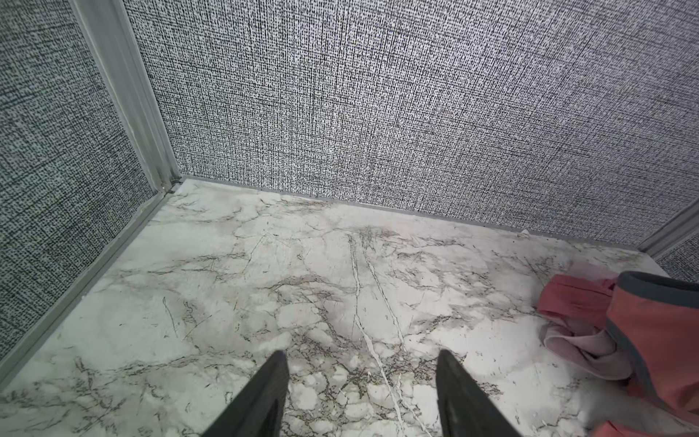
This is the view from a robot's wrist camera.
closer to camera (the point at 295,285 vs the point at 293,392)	The point at 293,392.
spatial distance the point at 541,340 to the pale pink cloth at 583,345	50 mm.
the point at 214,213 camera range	435 mm.
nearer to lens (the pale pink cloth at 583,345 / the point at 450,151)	The pale pink cloth at 583,345.
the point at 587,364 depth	362 mm.
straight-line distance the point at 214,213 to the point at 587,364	637 mm.
